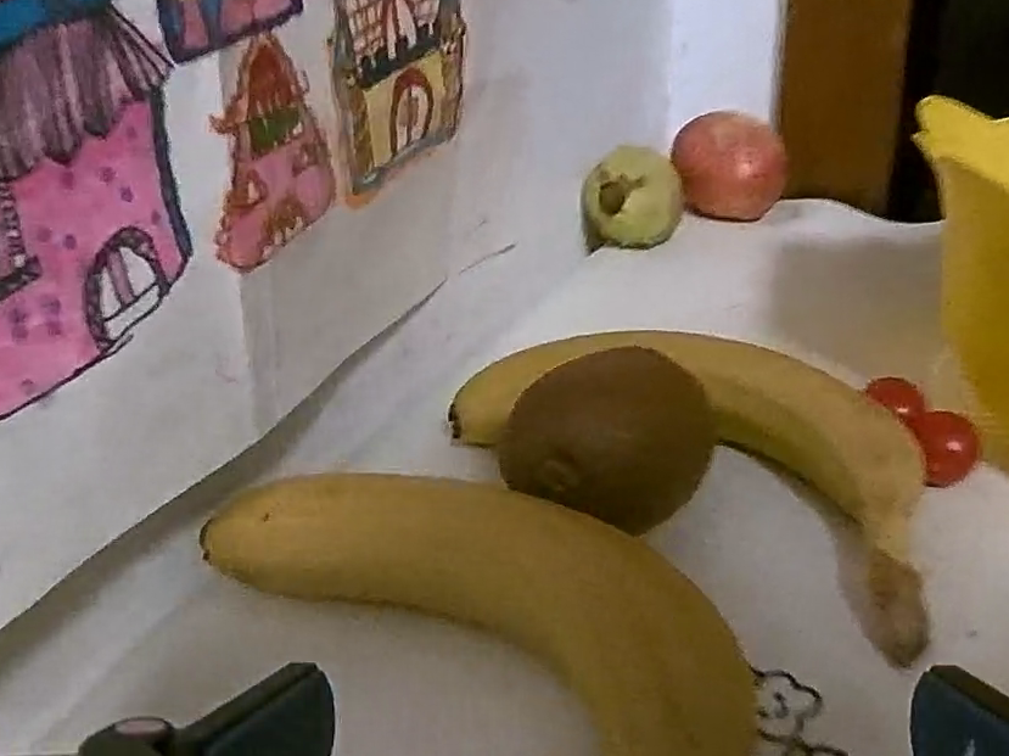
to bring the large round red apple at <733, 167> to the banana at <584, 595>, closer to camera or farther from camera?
closer
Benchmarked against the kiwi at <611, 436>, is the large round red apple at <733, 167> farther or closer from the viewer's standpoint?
farther
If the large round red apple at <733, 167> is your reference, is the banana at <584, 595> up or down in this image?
down
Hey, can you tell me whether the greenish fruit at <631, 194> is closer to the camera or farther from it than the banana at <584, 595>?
farther
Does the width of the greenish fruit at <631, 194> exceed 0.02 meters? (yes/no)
yes
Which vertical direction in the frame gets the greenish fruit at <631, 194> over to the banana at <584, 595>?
down
